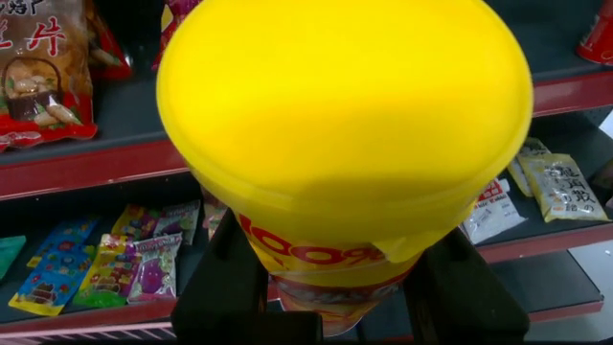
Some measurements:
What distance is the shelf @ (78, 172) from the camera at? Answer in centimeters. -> 36.4 centimeters
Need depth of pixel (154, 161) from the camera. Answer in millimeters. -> 360 millimeters
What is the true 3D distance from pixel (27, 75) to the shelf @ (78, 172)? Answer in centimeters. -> 12.9 centimeters
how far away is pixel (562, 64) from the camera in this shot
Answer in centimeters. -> 37.8 centimeters
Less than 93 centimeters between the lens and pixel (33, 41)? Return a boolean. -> true
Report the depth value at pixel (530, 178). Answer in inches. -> 29.9 inches
